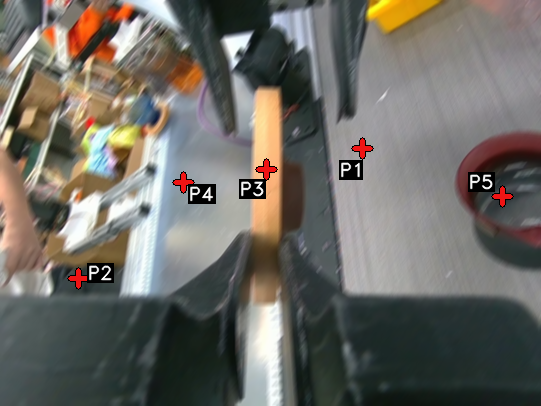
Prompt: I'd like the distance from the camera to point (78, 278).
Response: approximately 101.4 cm

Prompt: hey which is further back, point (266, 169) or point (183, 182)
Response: point (183, 182)

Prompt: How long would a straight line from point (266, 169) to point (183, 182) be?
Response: approximately 66.4 cm

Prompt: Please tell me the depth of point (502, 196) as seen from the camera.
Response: approximately 34.7 cm

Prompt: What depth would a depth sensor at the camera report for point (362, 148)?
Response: approximately 48.4 cm

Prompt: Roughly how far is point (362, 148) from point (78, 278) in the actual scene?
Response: approximately 95.4 cm

